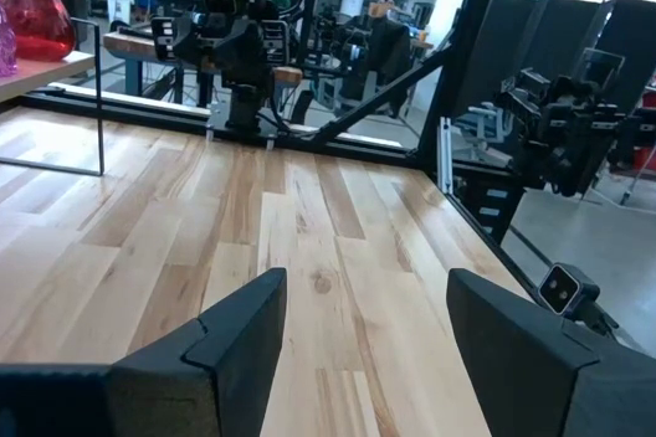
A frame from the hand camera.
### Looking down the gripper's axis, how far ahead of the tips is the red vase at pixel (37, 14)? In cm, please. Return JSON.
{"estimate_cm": 31.7}

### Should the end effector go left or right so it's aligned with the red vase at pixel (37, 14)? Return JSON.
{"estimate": "left"}

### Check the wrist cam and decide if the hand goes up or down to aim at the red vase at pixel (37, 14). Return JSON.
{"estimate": "up"}

